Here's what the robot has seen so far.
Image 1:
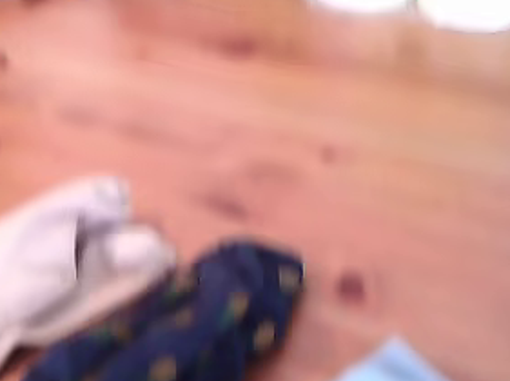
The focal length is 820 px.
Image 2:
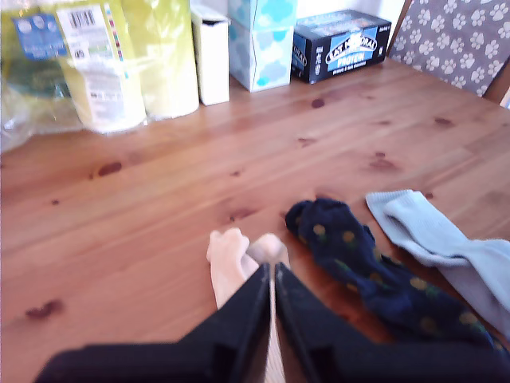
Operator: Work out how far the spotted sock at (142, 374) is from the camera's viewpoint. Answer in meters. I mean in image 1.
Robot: ~0.409 m
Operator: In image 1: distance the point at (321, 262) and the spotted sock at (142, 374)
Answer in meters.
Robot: ~0.151 m
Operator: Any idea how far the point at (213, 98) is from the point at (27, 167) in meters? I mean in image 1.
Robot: ~0.162 m
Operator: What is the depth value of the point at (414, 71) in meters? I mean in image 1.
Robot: ~0.676 m
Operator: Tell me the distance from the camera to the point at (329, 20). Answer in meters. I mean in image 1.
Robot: ~0.766 m
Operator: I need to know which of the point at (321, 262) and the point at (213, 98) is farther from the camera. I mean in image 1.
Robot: The point at (213, 98)
